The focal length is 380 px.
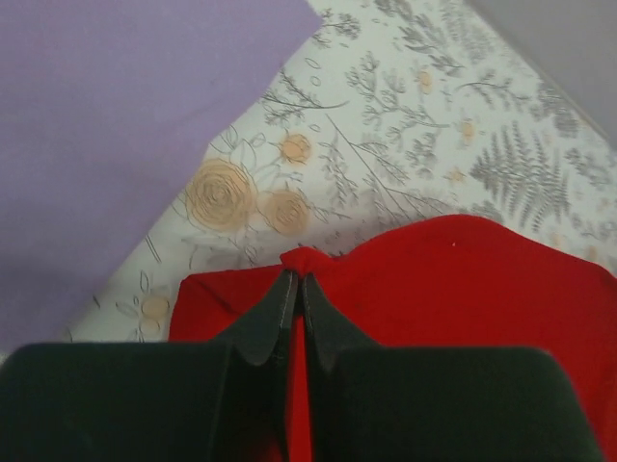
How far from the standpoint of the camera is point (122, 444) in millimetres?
29

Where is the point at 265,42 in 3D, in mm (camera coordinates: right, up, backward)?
(-19, 103, -202)

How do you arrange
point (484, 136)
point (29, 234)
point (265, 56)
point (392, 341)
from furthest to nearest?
point (484, 136) → point (392, 341) → point (265, 56) → point (29, 234)

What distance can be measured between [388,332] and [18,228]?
20.9 cm

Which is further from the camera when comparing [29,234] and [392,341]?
[392,341]

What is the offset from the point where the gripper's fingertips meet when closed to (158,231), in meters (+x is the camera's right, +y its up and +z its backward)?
(-0.068, 0.019, -0.036)

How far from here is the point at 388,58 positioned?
27.1cm

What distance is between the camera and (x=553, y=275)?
335mm

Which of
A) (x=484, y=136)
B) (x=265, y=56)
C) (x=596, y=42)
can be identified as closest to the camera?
(x=265, y=56)

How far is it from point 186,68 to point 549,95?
372 mm

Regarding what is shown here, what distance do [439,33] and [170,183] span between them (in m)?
0.255

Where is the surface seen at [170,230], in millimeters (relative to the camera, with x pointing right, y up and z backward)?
(-65, 2, -188)

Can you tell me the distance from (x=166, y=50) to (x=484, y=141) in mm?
262

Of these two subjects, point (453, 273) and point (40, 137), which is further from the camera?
point (453, 273)

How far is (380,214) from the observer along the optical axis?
25.6 centimetres

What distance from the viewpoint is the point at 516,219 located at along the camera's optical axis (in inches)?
13.21

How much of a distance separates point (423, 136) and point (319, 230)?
0.119 meters

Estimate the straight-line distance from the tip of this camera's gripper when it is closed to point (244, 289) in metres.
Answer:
0.055

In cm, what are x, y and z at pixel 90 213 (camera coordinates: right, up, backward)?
(-8.8, 0.9, -15.6)

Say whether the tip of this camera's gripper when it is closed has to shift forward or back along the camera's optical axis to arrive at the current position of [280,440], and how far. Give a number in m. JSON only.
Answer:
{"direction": "back", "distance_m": 0.073}

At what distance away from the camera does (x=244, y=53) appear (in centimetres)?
19.5

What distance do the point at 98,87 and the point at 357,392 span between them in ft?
0.579

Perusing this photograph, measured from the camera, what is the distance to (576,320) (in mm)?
350

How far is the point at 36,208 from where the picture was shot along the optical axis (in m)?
0.147

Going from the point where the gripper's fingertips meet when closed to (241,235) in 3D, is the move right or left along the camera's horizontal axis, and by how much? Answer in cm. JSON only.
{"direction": "left", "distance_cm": 3.1}

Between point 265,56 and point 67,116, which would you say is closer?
point 67,116

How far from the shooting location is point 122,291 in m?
0.175
